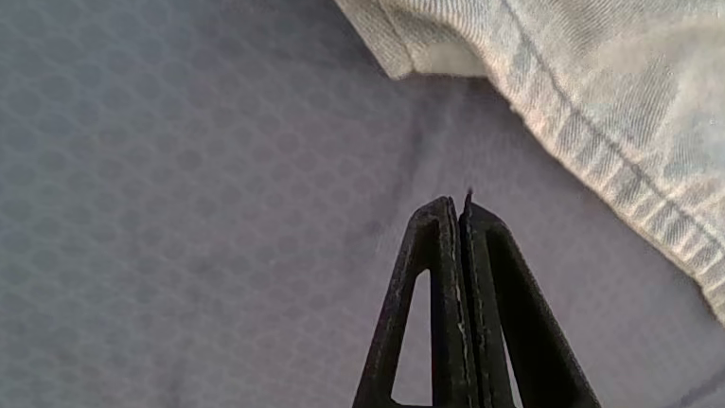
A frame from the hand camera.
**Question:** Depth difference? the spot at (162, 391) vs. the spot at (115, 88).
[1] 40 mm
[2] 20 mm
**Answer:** [1] 40 mm

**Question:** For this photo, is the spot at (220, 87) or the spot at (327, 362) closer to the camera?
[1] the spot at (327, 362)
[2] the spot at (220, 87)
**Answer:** [2] the spot at (220, 87)

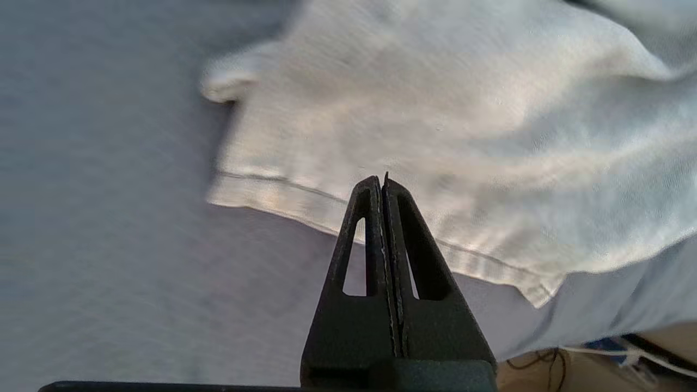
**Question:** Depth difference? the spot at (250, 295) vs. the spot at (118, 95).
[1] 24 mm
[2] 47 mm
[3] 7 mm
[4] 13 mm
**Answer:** [2] 47 mm

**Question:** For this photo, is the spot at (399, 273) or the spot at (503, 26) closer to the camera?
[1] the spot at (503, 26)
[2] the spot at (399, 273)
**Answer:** [2] the spot at (399, 273)

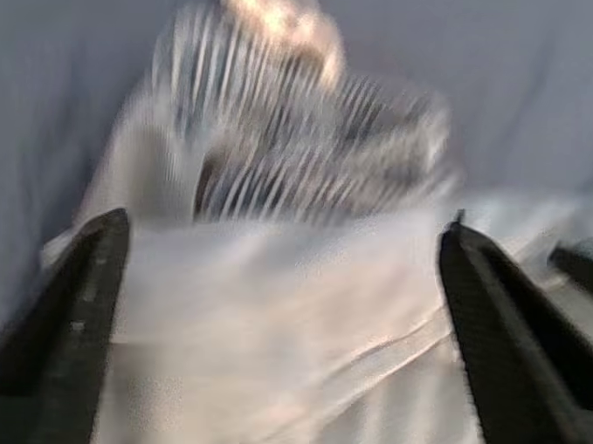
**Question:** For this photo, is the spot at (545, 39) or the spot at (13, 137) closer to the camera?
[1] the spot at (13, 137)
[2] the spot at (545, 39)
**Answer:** [1] the spot at (13, 137)

